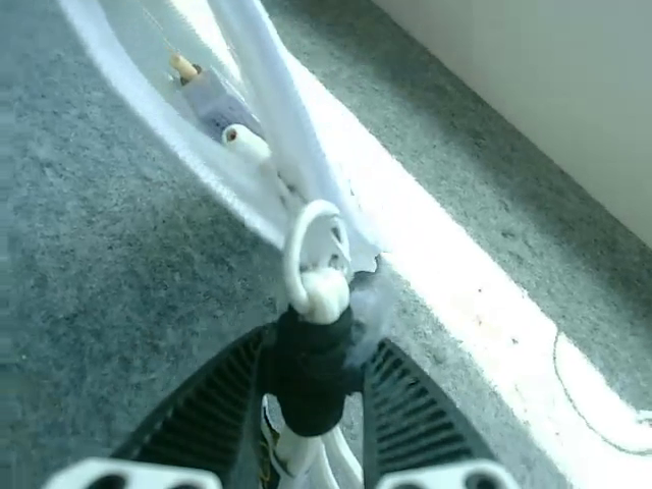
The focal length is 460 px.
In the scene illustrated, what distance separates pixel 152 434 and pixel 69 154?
23.8 cm

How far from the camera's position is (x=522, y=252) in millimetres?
353

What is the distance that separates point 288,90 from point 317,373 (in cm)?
6.8

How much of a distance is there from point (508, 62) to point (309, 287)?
0.43 meters

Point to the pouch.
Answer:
(154,71)

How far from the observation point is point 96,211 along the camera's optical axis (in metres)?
0.25

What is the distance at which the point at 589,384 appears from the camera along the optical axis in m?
0.30

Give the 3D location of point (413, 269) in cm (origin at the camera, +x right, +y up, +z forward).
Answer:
(5.0, -1.6, 30.3)

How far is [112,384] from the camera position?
0.20m

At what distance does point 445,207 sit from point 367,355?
0.26 meters

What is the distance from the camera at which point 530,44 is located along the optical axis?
0.43 meters

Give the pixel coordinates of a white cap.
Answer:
(246, 146)

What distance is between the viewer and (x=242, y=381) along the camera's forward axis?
0.332 feet

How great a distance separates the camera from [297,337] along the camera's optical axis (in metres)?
0.10

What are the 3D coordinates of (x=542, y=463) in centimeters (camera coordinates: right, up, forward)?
(11.2, -11.9, 25.3)

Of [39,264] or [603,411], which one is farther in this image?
[603,411]

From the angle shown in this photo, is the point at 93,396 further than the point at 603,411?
No

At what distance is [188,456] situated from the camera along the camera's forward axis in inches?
3.12

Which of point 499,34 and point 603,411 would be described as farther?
point 499,34
